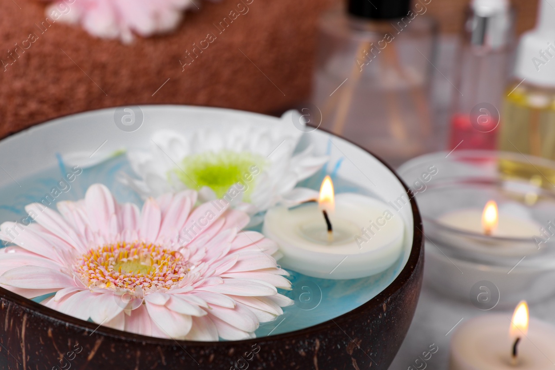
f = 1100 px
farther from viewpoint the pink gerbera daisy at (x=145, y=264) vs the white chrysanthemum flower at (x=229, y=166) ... the white chrysanthemum flower
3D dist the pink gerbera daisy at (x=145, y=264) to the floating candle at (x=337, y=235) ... 0.06 m
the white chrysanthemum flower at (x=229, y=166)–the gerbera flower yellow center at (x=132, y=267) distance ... 0.06 m
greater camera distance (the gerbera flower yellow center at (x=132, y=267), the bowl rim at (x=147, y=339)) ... the gerbera flower yellow center
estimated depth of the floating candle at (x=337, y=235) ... 0.31 m
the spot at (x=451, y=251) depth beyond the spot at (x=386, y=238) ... 0.06 m
